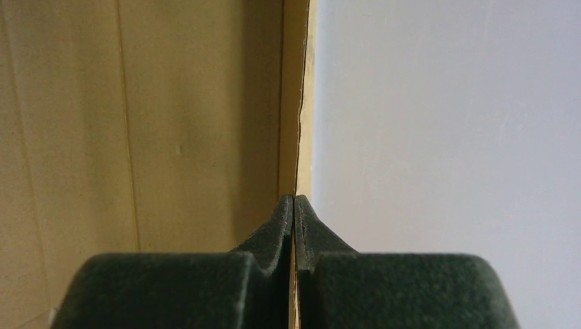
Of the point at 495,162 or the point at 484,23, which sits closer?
the point at 484,23

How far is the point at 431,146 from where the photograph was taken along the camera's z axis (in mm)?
480

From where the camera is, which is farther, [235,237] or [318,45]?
[318,45]

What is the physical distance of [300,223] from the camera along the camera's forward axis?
0.338ft

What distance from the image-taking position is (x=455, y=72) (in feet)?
1.432

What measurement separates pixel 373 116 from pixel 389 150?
0.064 m

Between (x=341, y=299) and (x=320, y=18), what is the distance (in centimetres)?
51.8

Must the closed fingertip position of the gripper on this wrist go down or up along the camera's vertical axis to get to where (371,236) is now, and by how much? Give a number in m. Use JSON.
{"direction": "down", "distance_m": 0.113}

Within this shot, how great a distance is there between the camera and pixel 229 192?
0.198m

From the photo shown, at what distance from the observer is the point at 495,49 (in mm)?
410

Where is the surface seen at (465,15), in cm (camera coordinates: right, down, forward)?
(23.7, -21.5, 41.1)

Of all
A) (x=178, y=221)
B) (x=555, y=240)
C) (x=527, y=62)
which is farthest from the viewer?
(x=555, y=240)

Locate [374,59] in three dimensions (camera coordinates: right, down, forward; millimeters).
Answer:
(125, -176, 473)

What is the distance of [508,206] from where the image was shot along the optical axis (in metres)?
0.462

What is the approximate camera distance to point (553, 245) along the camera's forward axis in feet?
1.484

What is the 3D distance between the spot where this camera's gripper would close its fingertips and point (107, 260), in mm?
117

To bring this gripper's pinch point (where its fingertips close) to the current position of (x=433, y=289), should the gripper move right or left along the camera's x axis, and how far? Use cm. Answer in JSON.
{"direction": "right", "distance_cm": 1.6}

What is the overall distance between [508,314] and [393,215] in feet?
1.766

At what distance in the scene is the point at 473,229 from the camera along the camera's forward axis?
0.495 m

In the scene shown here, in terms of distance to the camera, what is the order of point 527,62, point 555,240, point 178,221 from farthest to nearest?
1. point 555,240
2. point 527,62
3. point 178,221

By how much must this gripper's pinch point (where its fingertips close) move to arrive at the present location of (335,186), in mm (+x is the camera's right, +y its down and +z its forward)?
(76, 16, 417)

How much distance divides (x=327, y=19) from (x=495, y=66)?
25.7 cm

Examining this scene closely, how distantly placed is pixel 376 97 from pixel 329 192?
0.195 metres

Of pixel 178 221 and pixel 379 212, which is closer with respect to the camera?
pixel 178 221

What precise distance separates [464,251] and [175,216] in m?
0.497

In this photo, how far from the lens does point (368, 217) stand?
561mm

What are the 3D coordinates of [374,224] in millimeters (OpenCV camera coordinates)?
(147, 104, 561)
